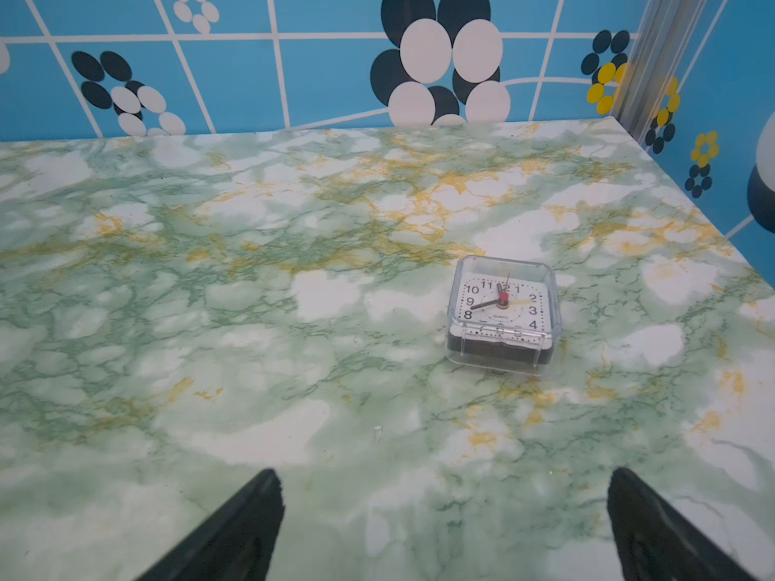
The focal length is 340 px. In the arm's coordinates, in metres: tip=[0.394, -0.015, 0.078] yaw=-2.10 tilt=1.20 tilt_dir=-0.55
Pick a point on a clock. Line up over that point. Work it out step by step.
Clock: pixel (502, 311)
Where the gripper would land: (423, 531)
Error right in the image ≈ 0.044 m
Error up in the image ≈ 0.092 m
Image right, in the arm's axes = (cos(yaw), sin(yaw)) = (cos(-2.10), sin(-2.10)) = (-0.505, -0.863)
Image up, in the arm's axes = (-sin(yaw), cos(yaw)) = (0.863, -0.505)
Move = error right × image right + error up × image up = 0.044 × (-0.505, -0.863) + 0.092 × (0.863, -0.505) = (0.057, -0.084) m
New position = tip + move = (0.394, -0.015) + (0.057, -0.084) = (0.451, -0.099) m
Length of the move = √(0.057² + (-0.084)²) = 0.102 m
Lined up before the move (within 0.02 m)? 0.102 ≥ 0.02, so no
